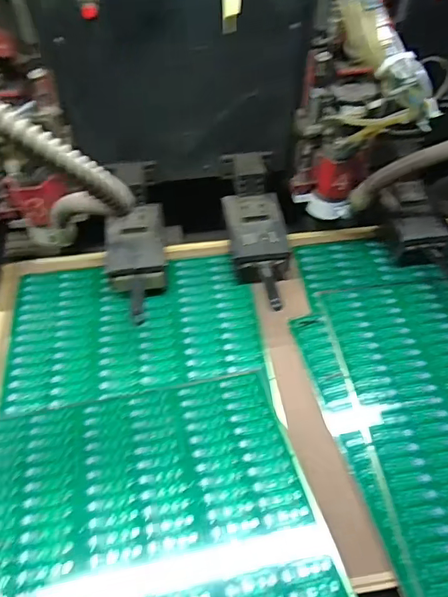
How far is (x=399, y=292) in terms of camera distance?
886 mm

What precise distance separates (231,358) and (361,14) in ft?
1.717

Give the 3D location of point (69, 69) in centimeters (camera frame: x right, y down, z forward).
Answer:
(-24.3, -36.1, 73.3)

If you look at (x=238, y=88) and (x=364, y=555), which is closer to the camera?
(x=364, y=555)

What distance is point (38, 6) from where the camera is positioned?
26.19 inches

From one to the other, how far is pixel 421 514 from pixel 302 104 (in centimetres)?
67.1

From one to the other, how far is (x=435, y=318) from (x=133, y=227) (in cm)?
57.4

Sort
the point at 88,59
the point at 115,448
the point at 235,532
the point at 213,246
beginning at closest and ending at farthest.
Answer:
1. the point at 235,532
2. the point at 115,448
3. the point at 88,59
4. the point at 213,246

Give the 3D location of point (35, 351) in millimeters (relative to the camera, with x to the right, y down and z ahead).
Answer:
(-324, 91, 799)

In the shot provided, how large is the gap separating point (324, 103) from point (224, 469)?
590mm

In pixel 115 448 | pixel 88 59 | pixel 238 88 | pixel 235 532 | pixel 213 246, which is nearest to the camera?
pixel 235 532

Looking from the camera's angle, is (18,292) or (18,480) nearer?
(18,480)

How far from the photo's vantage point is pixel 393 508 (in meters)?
0.638

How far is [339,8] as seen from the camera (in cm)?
57.1

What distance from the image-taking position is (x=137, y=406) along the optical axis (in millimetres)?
717

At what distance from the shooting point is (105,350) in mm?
801

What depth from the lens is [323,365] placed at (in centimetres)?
77.1

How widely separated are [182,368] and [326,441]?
0.259m

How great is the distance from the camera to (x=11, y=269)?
910 mm

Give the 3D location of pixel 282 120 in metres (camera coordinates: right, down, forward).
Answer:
(0.109, -0.332, 0.868)

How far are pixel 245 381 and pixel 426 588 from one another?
36.0cm

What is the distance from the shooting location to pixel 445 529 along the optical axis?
0.619 m
